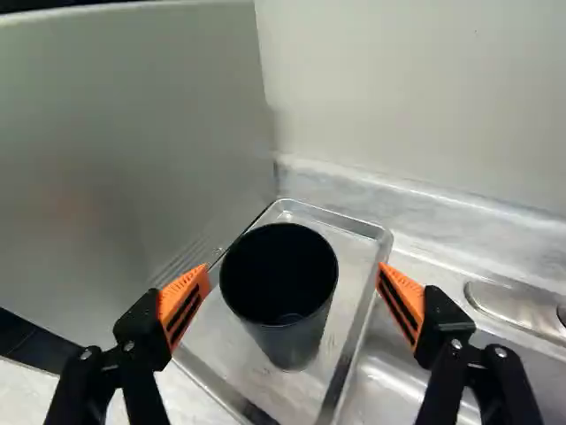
Tell which is farther away: the spot at pixel (524, 193) or the spot at pixel (98, 334). Answer: The spot at pixel (524, 193)
What is the distance between the spot at pixel (201, 55) and the spot at pixel (500, 96), measured point to point? Answer: About 13.5 inches
quick check: the spot at pixel (478, 254) or the spot at pixel (500, 96) closer to cam? Answer: The spot at pixel (500, 96)
Measure how far the spot at pixel (478, 254) and the spot at pixel (524, 193) are from each other. Answer: About 4.3 inches
Depth-wise, how much farther is the spot at pixel (267, 31) than the spot at pixel (201, 55)? Answer: About 4.2 inches
What's the distance from my viewpoint to the spot at pixel (272, 186)? Answer: About 16.5 inches
